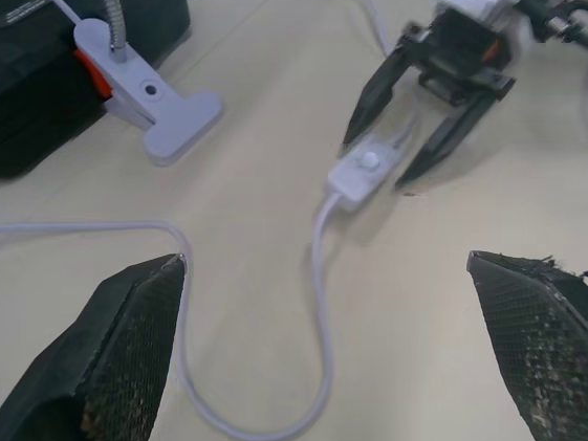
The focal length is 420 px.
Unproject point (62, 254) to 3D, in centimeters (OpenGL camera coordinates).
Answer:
(-15.4, -2.2, -27.3)

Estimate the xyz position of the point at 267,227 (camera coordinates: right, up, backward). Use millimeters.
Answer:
(-17, -5, -269)

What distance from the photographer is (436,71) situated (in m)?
0.27

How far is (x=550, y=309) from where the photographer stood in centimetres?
7.0

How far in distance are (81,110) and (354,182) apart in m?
0.24

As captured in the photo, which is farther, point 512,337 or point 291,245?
point 291,245

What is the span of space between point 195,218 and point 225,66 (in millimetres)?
168

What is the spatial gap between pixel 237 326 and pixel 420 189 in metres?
0.15

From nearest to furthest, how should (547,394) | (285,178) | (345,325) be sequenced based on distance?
(547,394), (345,325), (285,178)

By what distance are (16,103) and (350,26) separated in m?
0.29

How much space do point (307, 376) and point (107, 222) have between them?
0.17m

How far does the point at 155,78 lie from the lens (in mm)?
320

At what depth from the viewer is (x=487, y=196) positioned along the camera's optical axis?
0.27m

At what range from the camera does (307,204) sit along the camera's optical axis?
278 mm

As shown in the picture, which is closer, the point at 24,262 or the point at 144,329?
the point at 144,329

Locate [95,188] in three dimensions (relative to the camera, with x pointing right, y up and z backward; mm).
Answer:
(-147, 24, -305)

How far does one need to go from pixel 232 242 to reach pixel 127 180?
10.4cm

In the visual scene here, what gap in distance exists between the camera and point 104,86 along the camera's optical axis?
33.0cm

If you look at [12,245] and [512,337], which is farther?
[12,245]

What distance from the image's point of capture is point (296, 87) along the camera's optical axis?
0.35 meters

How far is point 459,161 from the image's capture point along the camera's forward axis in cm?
29.0

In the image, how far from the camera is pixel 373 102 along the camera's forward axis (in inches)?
10.73

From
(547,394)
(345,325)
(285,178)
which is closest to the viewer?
(547,394)
